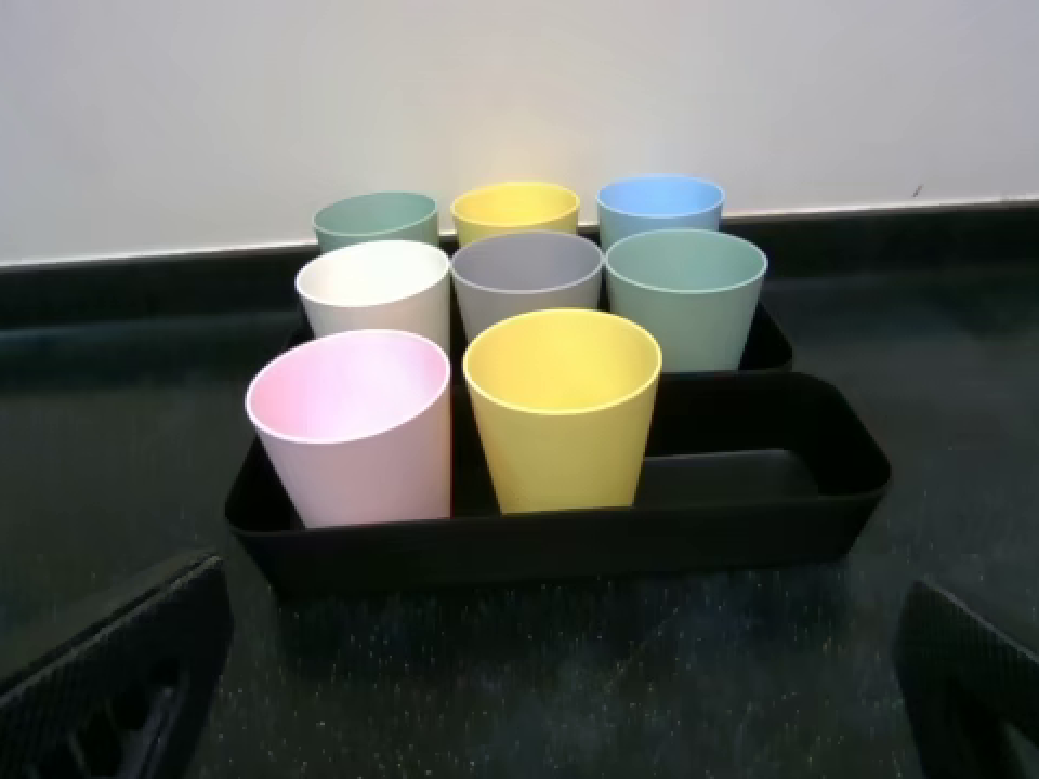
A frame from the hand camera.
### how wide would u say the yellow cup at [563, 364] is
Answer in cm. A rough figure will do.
7 cm

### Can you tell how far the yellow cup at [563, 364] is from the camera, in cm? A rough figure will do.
33 cm

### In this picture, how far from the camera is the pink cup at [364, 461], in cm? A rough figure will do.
25 cm

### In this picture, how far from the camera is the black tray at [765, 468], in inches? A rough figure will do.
14 in

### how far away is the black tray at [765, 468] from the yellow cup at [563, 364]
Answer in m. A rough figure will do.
0.12 m

